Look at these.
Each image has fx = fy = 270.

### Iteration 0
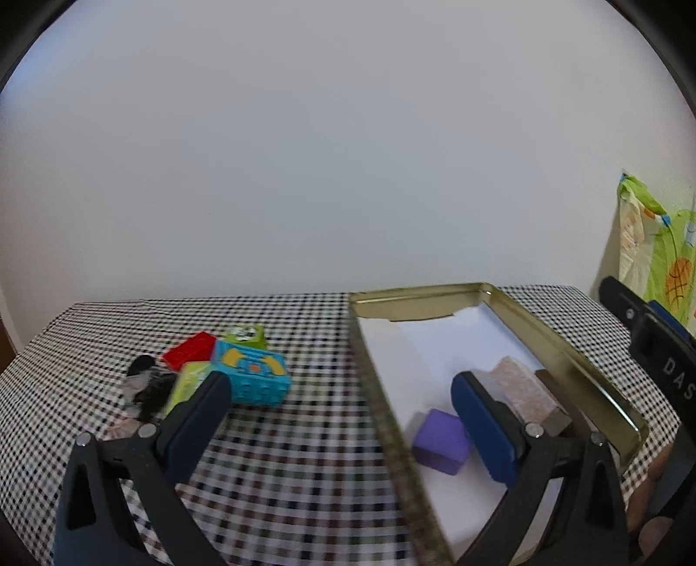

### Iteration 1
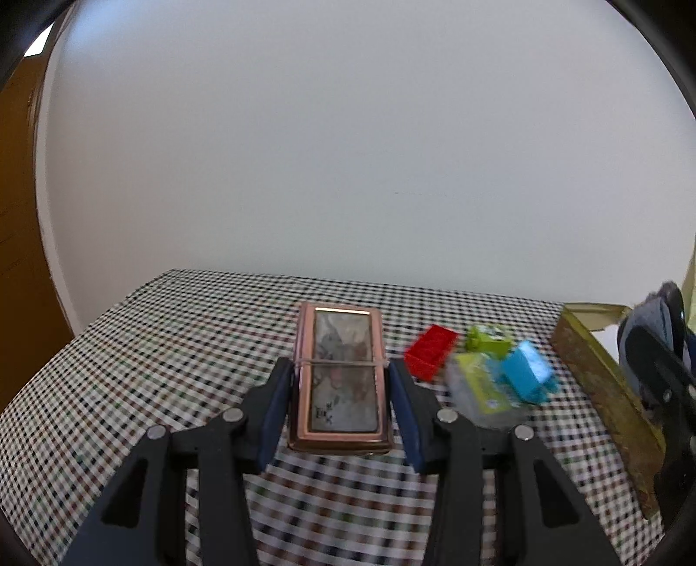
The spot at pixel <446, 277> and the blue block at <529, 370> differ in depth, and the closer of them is the blue block at <529, 370>.
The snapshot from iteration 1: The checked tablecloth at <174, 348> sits 243 millimeters from the camera.
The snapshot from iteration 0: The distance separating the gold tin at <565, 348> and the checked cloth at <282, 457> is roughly 285 millimeters.
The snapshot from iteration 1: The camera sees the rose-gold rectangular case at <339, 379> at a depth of 113 millimeters.
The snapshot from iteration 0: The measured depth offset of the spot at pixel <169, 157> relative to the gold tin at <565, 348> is 153 millimeters.
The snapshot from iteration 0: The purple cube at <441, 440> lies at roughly 153 millimeters from the camera.
